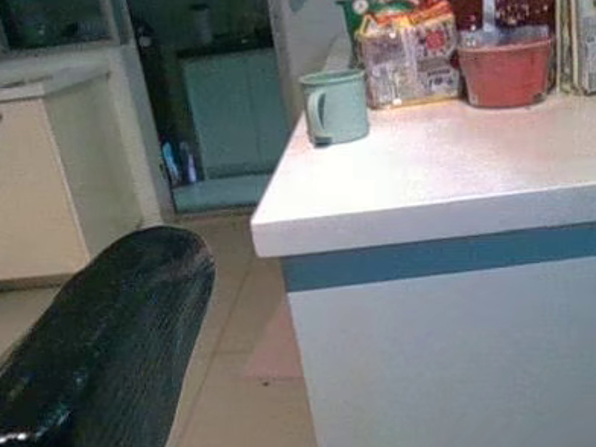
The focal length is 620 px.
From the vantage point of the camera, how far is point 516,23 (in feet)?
2.751

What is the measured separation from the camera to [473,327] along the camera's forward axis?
0.565 m

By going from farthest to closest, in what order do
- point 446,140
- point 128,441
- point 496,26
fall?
point 496,26
point 446,140
point 128,441

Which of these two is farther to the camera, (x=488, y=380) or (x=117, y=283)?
(x=488, y=380)

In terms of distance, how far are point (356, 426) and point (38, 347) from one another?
0.594m

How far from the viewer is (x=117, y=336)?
7.1 centimetres

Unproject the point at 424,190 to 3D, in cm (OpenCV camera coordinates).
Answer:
(11.3, -2.9, 53.9)

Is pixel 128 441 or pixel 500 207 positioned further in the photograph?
pixel 500 207

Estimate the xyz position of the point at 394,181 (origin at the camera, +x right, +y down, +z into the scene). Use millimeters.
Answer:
(92, -39, 577)

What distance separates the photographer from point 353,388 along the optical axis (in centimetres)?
60.7

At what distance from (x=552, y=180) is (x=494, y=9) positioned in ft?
1.395

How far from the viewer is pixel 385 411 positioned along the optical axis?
0.614 metres

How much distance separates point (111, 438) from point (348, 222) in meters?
0.458

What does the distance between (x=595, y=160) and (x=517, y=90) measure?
254 mm

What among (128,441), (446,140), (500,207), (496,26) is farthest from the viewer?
(496,26)

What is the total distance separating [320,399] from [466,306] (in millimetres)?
173

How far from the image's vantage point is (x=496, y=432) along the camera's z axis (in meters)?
0.610

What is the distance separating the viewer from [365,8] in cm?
94.2

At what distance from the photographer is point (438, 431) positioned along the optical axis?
24.28 inches

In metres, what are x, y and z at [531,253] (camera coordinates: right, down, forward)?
(0.206, 0.026, 0.530)

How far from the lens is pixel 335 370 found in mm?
601

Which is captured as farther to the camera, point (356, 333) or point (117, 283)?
point (356, 333)

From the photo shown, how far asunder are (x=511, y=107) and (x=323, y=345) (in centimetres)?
41.5
